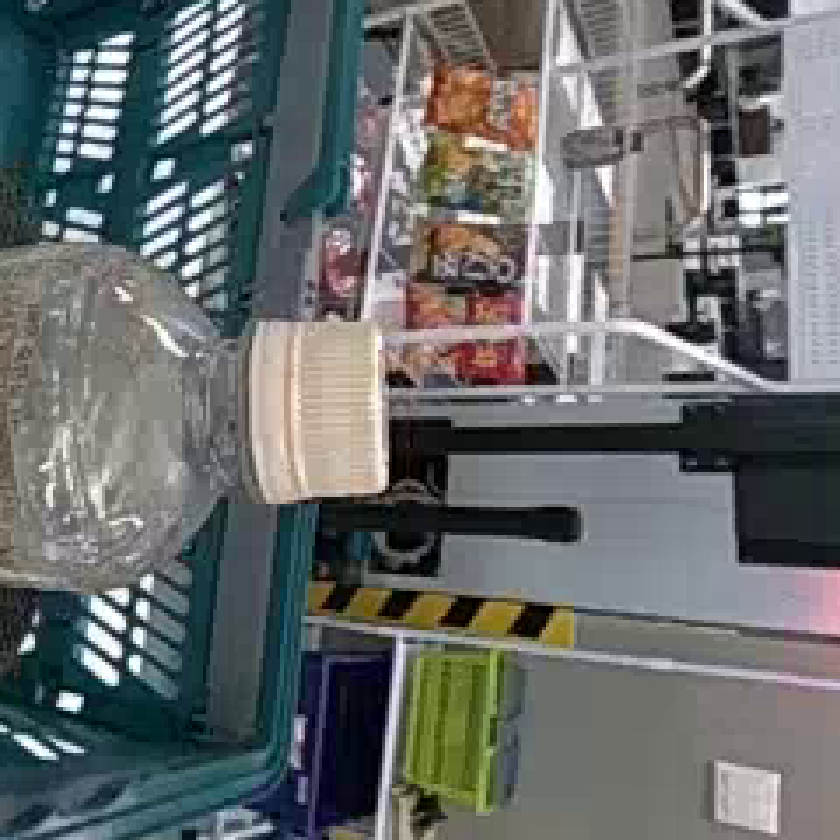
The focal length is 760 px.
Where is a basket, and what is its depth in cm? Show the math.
Pixel: (463, 684)
Edge pixels: (410, 726), (515, 735)
Span in pixels = √((515 - 410)² + (735 - 726)²) = 105 px
Real span ≈ 24.9 cm
Distance = focal length × real span / span in pixels = 760 × 24.9 / 105 = 180.2 cm
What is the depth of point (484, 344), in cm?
139.0
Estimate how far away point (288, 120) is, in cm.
38.1
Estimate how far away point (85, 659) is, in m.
0.375
